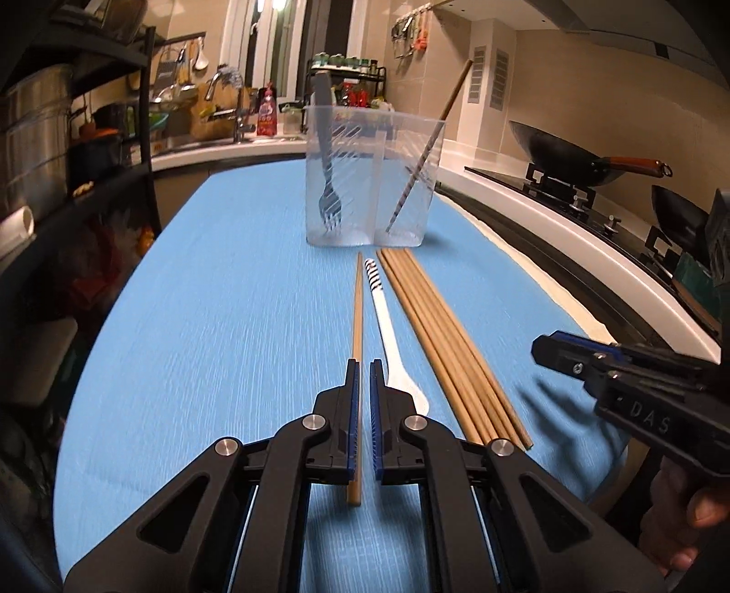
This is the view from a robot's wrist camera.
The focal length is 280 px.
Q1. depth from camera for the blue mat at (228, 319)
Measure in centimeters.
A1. ~19.7 cm

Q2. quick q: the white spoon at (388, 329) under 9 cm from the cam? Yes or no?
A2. no

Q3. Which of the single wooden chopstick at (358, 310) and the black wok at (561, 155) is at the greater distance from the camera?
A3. the black wok

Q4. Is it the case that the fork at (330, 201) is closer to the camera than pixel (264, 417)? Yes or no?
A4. no

